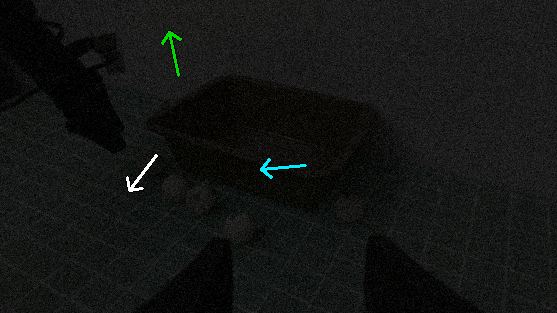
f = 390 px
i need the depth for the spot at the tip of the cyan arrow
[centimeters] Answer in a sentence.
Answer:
I'd estimate 54.3 centimetres.
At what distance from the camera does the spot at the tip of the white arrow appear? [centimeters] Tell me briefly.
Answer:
About 61.0 centimetres from the camera.
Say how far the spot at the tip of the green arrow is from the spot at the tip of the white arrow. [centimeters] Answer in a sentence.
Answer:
I get 33.8 centimetres.
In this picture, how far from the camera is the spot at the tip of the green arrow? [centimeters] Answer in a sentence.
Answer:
The camera is 77.1 centimetres from the spot at the tip of the green arrow.
